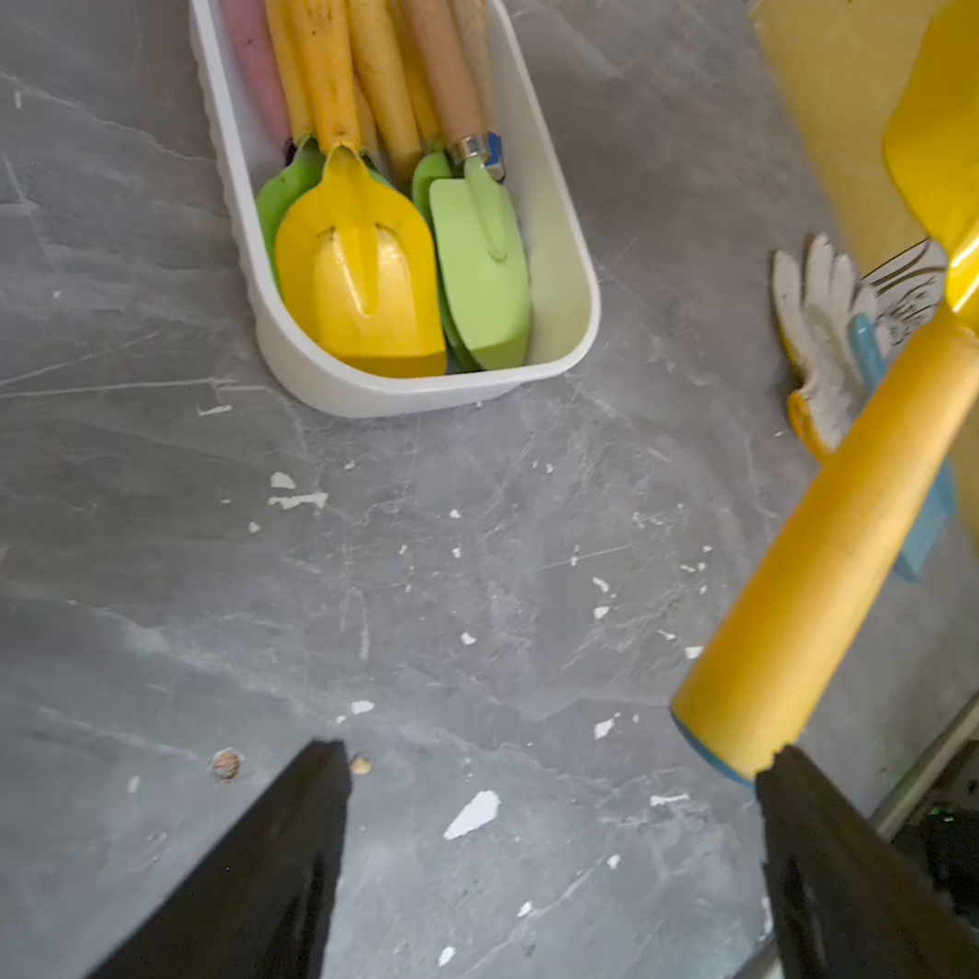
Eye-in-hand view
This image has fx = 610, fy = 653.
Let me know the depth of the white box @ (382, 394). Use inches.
9.3
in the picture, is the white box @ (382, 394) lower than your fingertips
no
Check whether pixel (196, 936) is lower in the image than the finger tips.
yes
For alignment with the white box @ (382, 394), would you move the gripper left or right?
left
